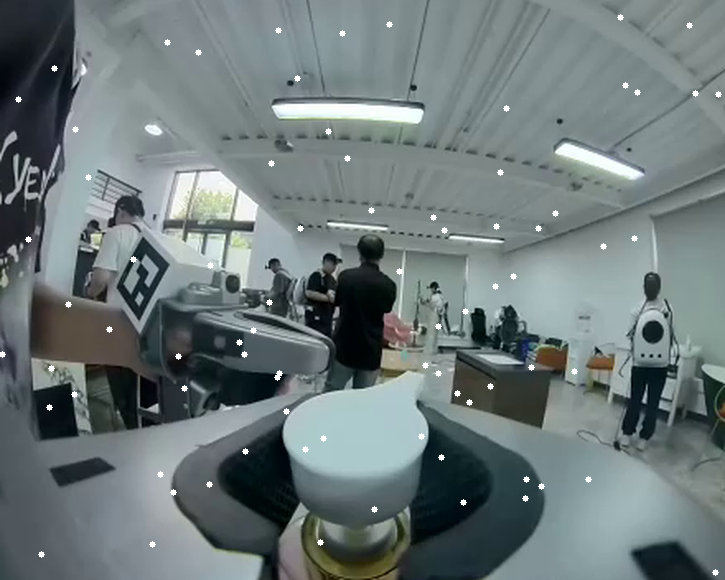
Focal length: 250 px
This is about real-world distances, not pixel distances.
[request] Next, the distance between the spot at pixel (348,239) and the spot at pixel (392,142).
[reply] approx. 3.62 metres
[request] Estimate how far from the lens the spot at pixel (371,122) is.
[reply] approx. 2.23 metres
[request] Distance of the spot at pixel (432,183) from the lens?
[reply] approx. 3.46 metres
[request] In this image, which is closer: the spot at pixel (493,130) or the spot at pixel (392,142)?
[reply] the spot at pixel (493,130)
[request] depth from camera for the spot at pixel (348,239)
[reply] approx. 6.07 metres
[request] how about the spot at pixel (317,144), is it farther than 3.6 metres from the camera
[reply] no
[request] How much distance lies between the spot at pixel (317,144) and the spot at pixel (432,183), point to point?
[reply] approx. 1.82 metres
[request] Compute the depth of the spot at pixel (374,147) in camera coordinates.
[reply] approx. 2.53 metres
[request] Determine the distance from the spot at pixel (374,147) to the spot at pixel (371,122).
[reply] approx. 0.32 metres
